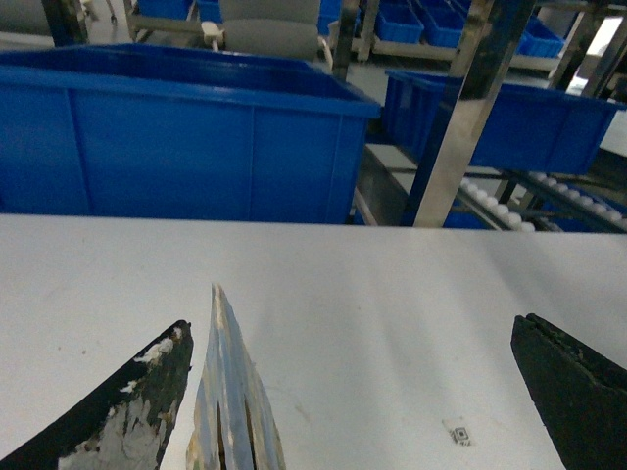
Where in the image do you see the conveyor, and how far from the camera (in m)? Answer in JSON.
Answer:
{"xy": [499, 208], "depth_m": 0.687}

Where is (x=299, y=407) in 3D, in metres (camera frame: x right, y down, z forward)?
(-0.017, 0.117, 0.281)

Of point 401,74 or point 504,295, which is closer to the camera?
point 504,295

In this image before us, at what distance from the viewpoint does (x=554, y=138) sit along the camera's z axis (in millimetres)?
893

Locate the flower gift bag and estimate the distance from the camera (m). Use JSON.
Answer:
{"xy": [230, 401], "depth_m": 0.140}

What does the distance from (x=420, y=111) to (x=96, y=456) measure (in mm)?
902

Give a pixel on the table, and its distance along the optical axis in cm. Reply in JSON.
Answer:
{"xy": [392, 285], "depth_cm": 39.0}

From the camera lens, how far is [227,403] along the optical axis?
138 millimetres

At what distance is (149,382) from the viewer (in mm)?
78

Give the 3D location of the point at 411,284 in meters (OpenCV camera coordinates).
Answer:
(0.088, 0.040, 0.394)

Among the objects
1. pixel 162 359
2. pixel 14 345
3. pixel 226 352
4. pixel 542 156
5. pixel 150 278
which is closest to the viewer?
pixel 162 359

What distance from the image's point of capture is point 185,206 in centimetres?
48.1

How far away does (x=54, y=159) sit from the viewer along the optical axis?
0.431 meters

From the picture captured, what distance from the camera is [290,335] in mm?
329

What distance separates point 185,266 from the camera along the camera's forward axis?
1.228 ft

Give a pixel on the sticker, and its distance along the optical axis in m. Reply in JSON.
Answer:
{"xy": [458, 431], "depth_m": 0.282}

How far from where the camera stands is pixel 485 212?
0.718m

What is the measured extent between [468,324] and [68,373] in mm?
327

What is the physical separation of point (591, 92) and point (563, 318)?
1003 mm

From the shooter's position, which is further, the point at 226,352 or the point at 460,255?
the point at 460,255

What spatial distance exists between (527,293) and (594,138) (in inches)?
28.08
